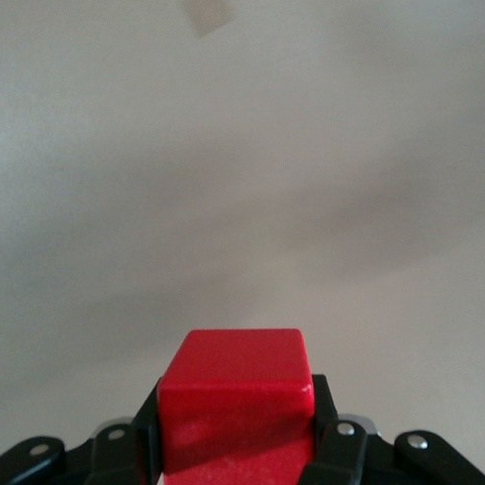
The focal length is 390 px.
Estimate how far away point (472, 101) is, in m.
0.248
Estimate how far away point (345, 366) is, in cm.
32.1
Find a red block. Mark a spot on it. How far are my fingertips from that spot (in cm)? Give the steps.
Where the fingertips would meet: pixel (243, 395), depth: about 16.4 cm
Red block: pixel (236, 391), depth: about 11.7 cm
Forward = object depth - fingertip depth = 11.7 - 16.4 = -4.7 cm
Right of the fingertips: about 0.1 cm
Down from the fingertips: about -1.9 cm
Total distance = sqrt(forward^2 + right^2 + down^2) = sqrt((-4.7)^2 + 0.1^2 + (-1.9)^2) = 5.1 cm
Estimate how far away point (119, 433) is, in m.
0.114
